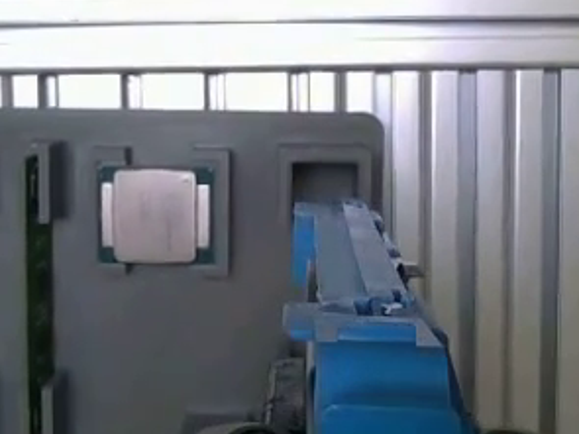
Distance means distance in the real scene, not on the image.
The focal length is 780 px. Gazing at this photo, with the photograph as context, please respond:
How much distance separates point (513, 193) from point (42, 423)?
0.795 ft

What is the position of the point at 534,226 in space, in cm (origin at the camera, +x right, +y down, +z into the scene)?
(11.7, 0.4, 37.4)

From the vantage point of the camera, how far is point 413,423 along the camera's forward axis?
110 millimetres

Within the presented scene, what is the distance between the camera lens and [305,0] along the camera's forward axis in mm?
356

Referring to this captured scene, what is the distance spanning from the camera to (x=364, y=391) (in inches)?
4.48

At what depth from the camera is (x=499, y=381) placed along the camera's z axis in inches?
15.07

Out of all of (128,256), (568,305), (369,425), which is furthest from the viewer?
(568,305)

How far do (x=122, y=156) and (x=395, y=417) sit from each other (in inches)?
10.45

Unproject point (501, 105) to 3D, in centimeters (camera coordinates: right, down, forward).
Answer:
(10.1, -5.3, 36.7)

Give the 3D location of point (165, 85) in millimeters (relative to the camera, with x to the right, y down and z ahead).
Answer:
(-58, -62, 362)

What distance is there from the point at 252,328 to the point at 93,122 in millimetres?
120

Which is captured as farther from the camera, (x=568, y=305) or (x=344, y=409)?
(x=568, y=305)

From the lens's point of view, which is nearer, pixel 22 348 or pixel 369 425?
pixel 369 425

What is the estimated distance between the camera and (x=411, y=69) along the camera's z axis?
14.38 inches

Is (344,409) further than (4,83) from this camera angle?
No

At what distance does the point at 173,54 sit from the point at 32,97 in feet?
0.230

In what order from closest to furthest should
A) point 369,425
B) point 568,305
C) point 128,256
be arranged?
point 369,425
point 128,256
point 568,305

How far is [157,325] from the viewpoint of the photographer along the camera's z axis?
369 millimetres

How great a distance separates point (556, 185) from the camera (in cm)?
37.4

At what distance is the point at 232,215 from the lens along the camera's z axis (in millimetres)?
361

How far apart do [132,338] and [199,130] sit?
0.102 metres

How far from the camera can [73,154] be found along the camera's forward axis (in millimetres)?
355

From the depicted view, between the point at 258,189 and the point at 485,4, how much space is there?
13.7 cm
